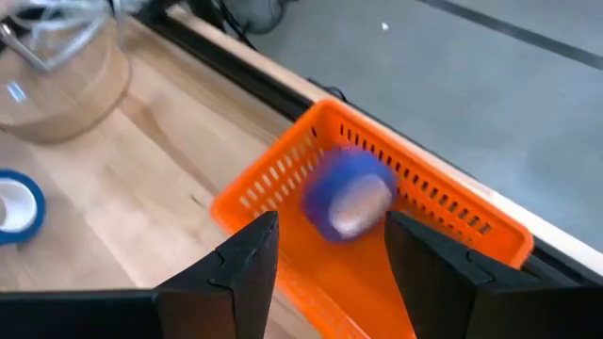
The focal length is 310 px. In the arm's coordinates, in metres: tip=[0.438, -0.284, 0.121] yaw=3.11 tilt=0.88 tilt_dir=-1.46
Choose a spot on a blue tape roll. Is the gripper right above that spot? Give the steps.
Blue tape roll: at (24, 234)
Going straight down, the gripper lands at: (353, 280)
Offset right in the picture ~ -0.266 m
Offset up in the picture ~ 0.037 m
Picture right, in the arm's axes = (cos(yaw), sin(yaw)) = (cos(3.11), sin(3.11)) = (-1.000, 0.032)
Picture up, in the arm's axes = (-sin(yaw), cos(yaw)) = (-0.032, -1.000)
Move = offset right * picture right + offset up * picture up = -0.266 * (-1.000, 0.032) + 0.037 * (-0.032, -1.000) = (0.265, -0.046) m
New position = tip + move = (0.438, -0.284) + (0.265, -0.046) = (0.703, -0.330) m
Length of the move = sqrt(0.265**2 + (-0.046)**2) = 0.269 m
Lined up (within 0.02 m)? 0.269 >= 0.02, so no
